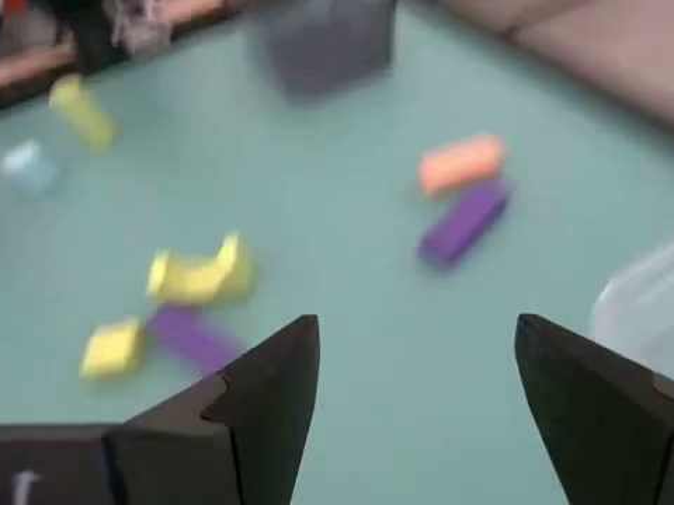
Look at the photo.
Question: How far to the side of the end effector does the purple bar at x=469, y=219 lie?
Answer: Right: 5.6 centimetres.

Question: how far forward along the gripper's pointing direction is the purple bar at x=469, y=219 relative to the finger tips
Answer: About 20.5 centimetres.

